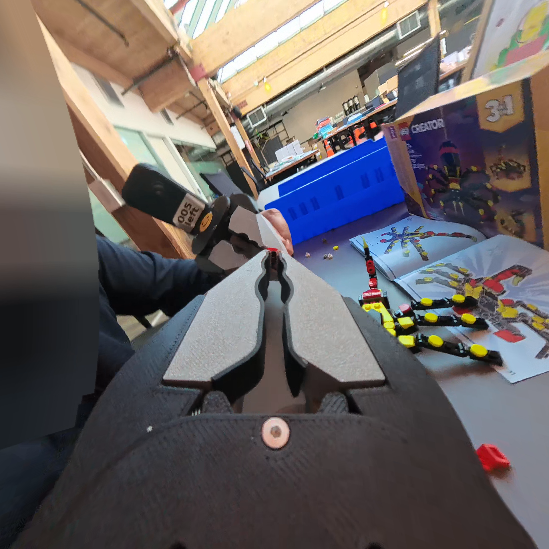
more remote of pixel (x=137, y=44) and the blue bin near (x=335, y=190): pixel (x=137, y=44)
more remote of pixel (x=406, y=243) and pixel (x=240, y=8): pixel (x=240, y=8)
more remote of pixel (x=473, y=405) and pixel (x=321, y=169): pixel (x=321, y=169)
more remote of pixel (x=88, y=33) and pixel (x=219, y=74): pixel (x=219, y=74)
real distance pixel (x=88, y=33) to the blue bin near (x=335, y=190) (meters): 5.0
